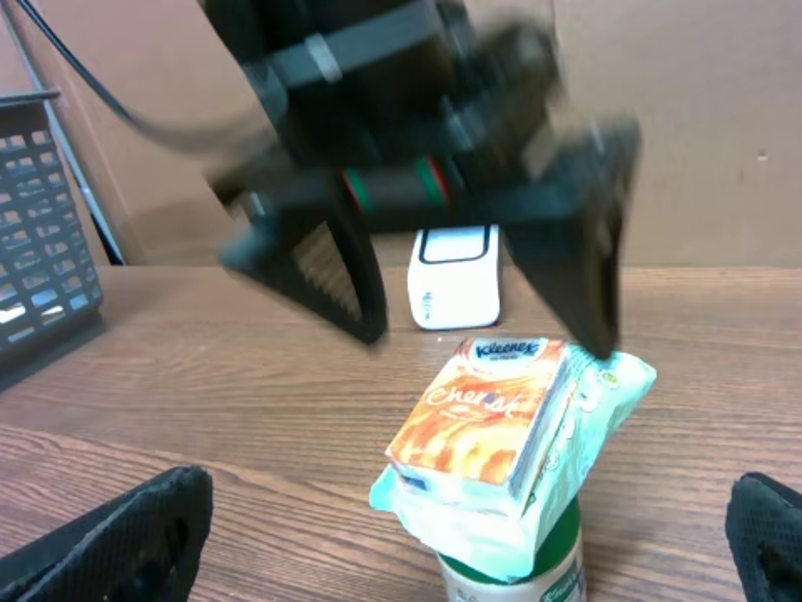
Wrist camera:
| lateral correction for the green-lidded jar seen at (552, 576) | right |
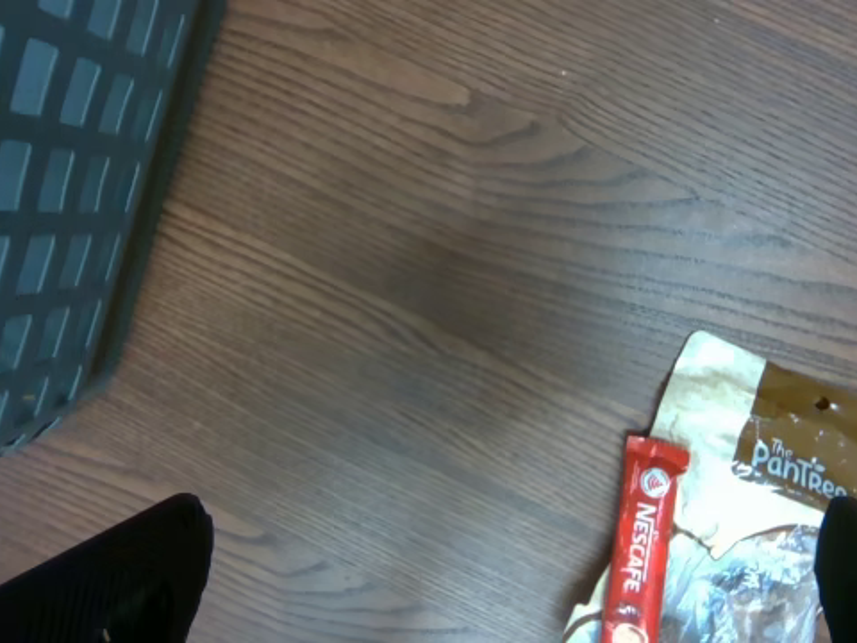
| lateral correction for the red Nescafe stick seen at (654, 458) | right |
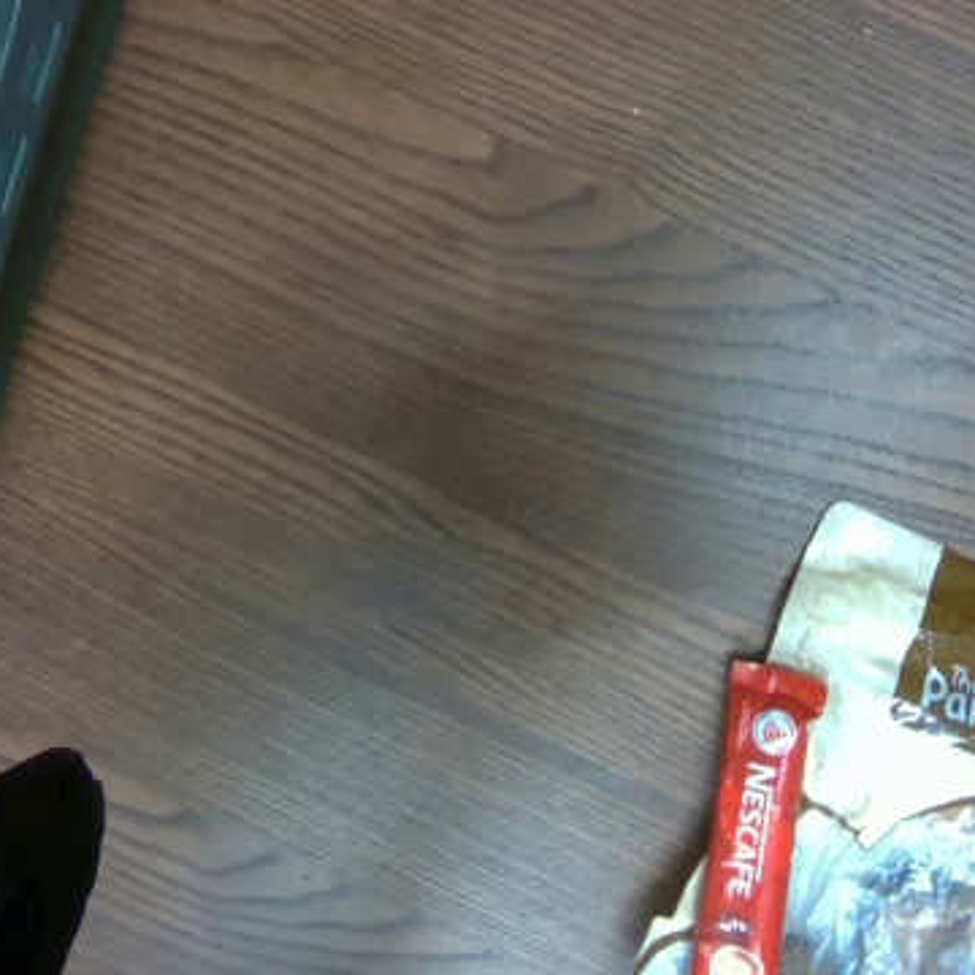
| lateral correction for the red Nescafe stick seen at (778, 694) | right |
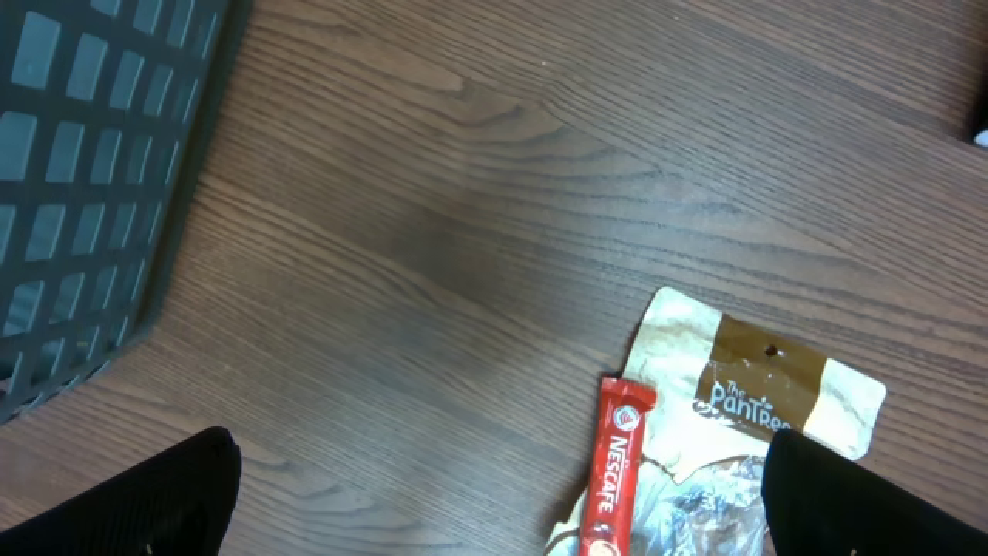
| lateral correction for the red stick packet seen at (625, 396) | right |
